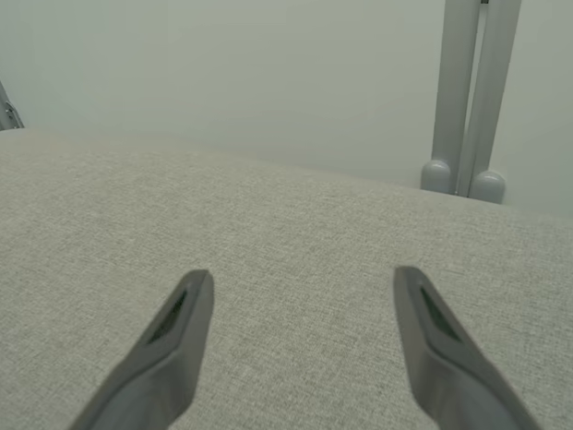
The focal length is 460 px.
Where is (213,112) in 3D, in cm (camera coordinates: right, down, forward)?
(-11.9, -16.9, 77.0)

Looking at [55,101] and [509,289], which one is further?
[55,101]

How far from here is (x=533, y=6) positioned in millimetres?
464

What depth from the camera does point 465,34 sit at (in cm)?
51.8

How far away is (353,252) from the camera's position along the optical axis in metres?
0.266

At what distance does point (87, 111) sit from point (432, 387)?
3.267 ft

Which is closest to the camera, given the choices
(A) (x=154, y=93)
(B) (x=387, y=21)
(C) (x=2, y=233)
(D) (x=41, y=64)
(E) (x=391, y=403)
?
(E) (x=391, y=403)

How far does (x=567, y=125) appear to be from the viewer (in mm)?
500

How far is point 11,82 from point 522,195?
1.058 m

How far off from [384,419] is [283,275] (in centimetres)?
9.9

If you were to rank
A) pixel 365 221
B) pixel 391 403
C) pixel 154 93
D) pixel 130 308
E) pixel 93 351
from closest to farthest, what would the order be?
pixel 391 403 < pixel 93 351 < pixel 130 308 < pixel 365 221 < pixel 154 93

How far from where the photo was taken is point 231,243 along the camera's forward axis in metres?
0.284

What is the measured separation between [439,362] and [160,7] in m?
0.754

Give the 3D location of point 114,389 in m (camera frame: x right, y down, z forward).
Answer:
(-0.028, 0.029, 0.074)

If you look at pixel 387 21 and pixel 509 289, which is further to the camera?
pixel 387 21

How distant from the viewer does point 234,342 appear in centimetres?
21.4

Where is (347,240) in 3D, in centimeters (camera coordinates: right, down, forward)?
(3.8, 1.6, 27.7)

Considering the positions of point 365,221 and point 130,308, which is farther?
point 365,221

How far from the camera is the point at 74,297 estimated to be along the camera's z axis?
0.834 feet

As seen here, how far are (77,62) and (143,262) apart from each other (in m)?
0.756

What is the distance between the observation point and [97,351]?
0.717ft

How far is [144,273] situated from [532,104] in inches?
18.05

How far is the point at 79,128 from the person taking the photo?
3.260ft
